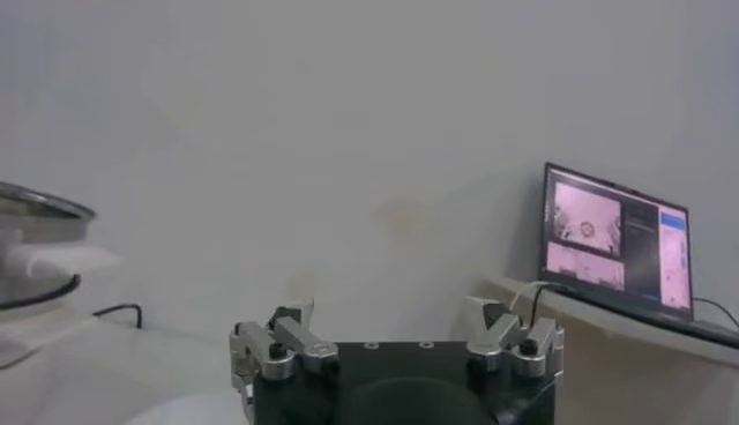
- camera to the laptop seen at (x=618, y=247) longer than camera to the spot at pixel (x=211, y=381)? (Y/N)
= Y
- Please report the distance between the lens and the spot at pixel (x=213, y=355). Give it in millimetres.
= 662
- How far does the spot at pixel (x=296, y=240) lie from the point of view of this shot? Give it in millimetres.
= 746
